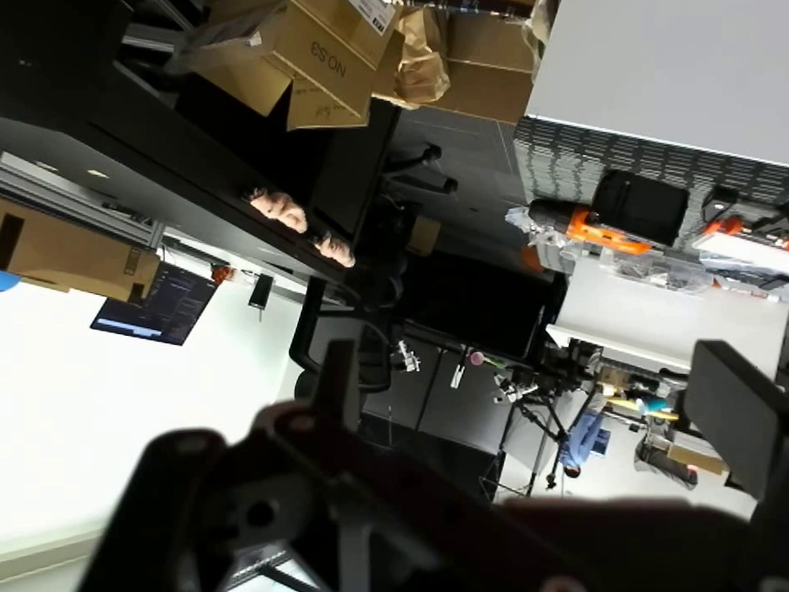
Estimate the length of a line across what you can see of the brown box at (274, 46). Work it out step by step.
Actual span: about 30.8 cm
Endpoints: (210, 26), (374, 78)
Span in pixels = sqrt((374 - 210)^2 + (78 - 26)^2) = 172 px
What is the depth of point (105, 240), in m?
1.659
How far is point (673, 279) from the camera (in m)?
1.043
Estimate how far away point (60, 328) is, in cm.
270.1
